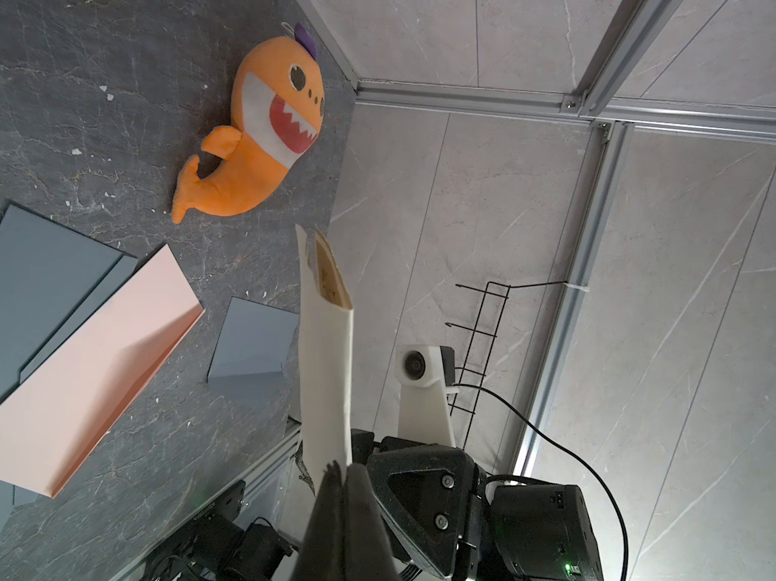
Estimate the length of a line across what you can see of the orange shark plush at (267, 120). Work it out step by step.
Actual size ≈ 21.6 cm
Opposite edges: (215, 215), (312, 40)
Apparent size = √((312 − 215)² + (215 − 40)²) = 200 px
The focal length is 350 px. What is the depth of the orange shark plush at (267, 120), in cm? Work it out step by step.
Depth = focal length × actual size ÷ apparent size = 350 × 21.6 ÷ 200 = 37.8 cm
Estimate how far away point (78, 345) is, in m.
0.31
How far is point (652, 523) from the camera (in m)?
0.60
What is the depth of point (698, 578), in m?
0.58
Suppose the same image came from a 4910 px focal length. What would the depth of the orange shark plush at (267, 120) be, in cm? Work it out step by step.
Depth = focal length × actual size ÷ apparent size = 4910 × 21.6 ÷ 200 = 530.3 cm
